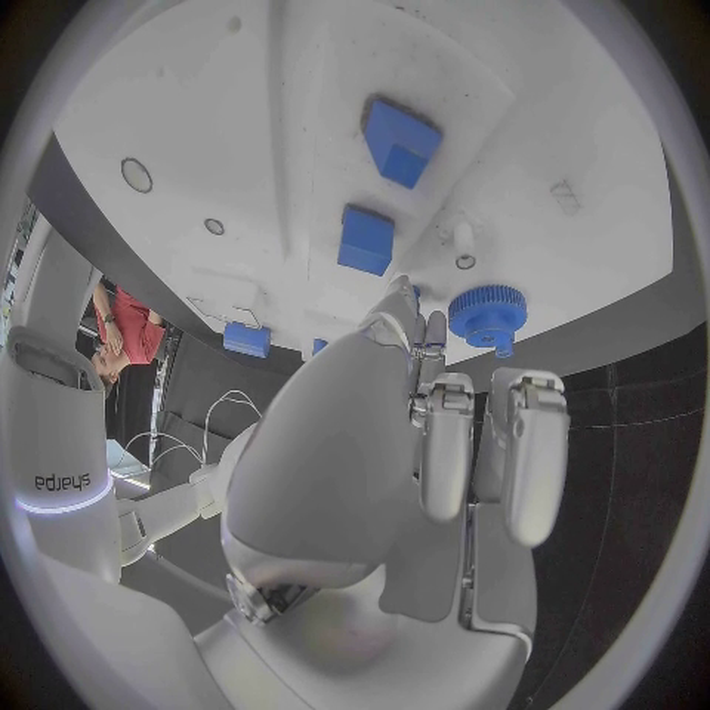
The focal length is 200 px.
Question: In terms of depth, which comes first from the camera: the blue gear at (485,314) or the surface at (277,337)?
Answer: The blue gear at (485,314)

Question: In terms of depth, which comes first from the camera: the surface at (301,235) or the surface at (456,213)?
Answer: The surface at (456,213)

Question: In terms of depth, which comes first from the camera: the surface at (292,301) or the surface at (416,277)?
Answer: The surface at (416,277)

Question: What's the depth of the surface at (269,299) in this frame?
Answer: 7.0 inches

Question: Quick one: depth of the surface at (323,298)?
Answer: 6.4 inches

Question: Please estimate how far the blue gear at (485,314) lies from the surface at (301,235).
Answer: 5.1 inches

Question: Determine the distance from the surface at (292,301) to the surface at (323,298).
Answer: 1.4 inches

